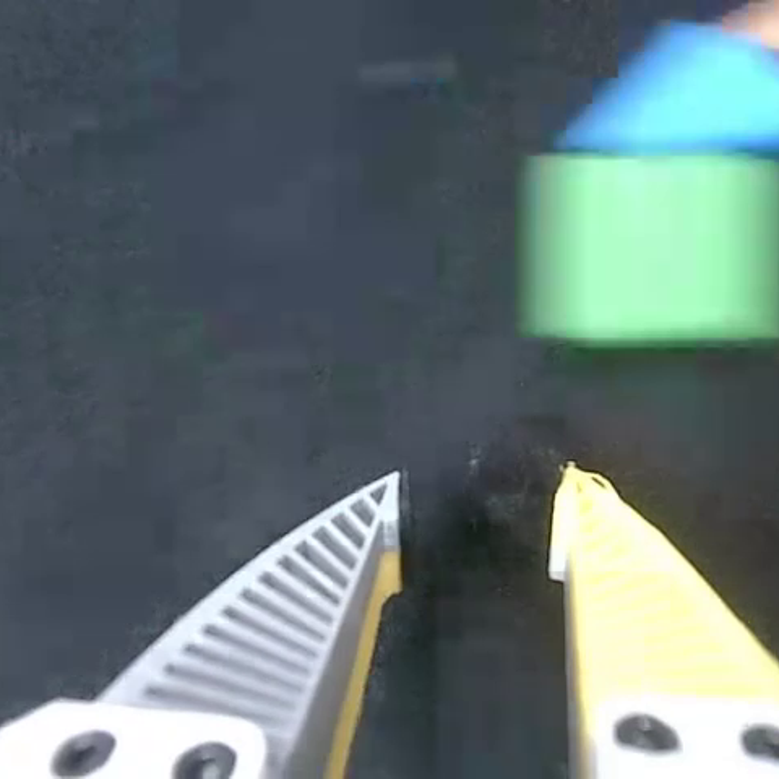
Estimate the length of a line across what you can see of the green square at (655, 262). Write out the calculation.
Real size ≈ 3.7 cm
Edges: (655, 343), (657, 157)
Apparent size = √((657 - 655)² + (343 - 157)²) = 186 px
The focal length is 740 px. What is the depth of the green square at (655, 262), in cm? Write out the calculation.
Depth = focal length · real size / apparent size = 740 · 3.7 / 186 = 14.7 cm
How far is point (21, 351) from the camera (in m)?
0.140
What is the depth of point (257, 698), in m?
0.081
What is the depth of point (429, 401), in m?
0.140
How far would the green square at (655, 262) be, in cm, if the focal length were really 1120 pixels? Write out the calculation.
Depth = focal length · real size / apparent size = 1120 · 3.7 / 186 = 22.3 cm
